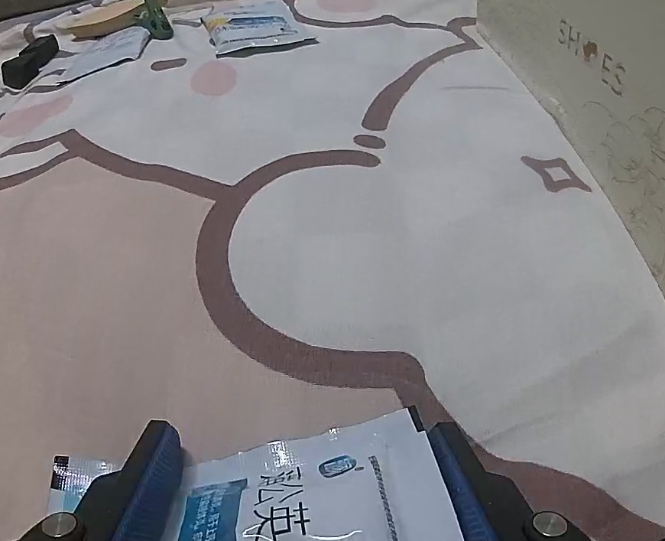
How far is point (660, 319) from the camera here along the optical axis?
0.429 ft

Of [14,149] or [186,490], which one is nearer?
[186,490]

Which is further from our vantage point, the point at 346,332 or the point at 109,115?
the point at 109,115

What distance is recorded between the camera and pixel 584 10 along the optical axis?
0.548 feet

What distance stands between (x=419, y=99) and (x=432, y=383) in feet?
0.530

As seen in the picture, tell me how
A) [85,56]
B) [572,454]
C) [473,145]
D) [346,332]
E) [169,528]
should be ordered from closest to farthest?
[169,528], [572,454], [346,332], [473,145], [85,56]

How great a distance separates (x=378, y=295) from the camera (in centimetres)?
14.0

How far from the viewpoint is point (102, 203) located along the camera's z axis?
17.7 cm

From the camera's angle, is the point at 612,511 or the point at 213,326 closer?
the point at 612,511

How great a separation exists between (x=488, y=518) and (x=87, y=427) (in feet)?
0.332

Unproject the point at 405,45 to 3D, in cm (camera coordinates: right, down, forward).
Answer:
(4.9, -14.7, 28.2)

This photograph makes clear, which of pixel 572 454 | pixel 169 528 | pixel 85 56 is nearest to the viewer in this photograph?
pixel 169 528

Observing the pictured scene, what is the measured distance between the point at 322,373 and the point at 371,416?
0.018 metres

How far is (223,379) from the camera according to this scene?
0.121 m

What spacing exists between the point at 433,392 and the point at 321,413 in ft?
0.097

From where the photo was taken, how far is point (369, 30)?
0.301 meters

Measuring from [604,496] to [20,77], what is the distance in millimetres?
445

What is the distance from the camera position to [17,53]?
349mm

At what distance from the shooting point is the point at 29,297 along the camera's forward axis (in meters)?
0.142

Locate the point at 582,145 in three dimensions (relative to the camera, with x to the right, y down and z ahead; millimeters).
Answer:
(118, -61, 197)

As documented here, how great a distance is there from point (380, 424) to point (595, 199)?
0.136m

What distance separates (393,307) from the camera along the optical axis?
13.7cm

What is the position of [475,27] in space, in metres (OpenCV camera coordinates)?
(0.111, -0.188, 0.319)
